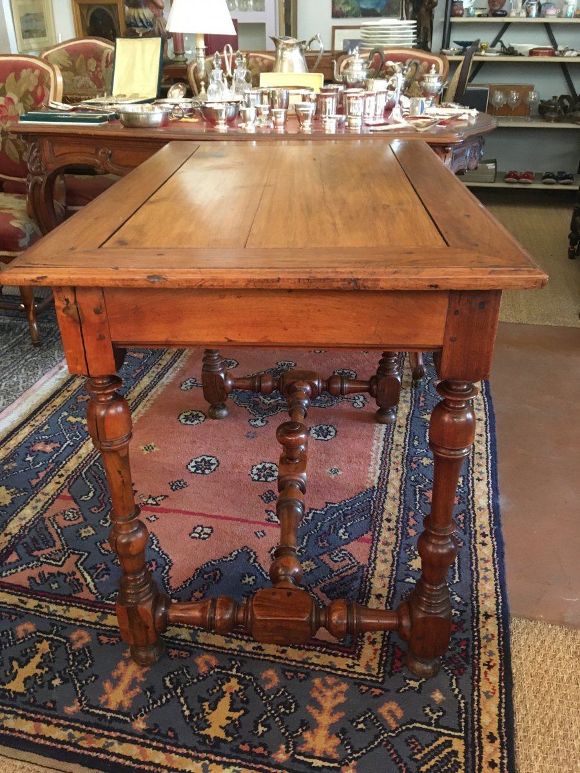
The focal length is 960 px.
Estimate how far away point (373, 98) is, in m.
3.018
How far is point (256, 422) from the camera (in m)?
2.708
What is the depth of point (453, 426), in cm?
187.2
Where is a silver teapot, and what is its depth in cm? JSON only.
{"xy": [358, 69], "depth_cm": 317.2}
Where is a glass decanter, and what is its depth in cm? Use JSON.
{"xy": [216, 82], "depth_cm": 323.9}
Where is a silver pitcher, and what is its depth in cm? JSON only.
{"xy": [294, 54], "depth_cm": 334.5}
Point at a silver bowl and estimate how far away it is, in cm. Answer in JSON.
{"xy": [143, 115], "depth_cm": 292.2}
